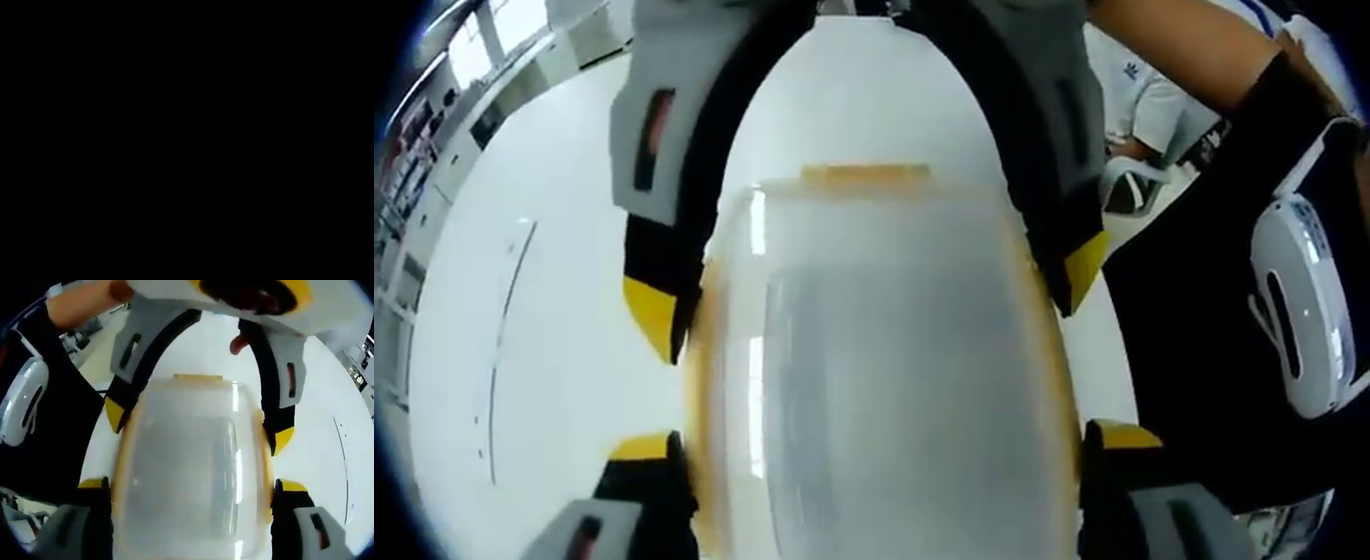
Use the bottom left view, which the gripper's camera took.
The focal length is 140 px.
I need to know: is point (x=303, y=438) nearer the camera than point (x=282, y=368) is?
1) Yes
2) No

2

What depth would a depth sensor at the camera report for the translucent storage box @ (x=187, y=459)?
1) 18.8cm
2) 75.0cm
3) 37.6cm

1

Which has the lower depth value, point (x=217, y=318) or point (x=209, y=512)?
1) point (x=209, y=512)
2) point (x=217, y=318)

1

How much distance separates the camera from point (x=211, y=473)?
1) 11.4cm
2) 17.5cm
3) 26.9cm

2

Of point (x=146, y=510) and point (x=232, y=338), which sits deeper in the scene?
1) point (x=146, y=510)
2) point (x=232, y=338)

2

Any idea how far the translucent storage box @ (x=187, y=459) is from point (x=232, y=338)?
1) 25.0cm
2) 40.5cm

2

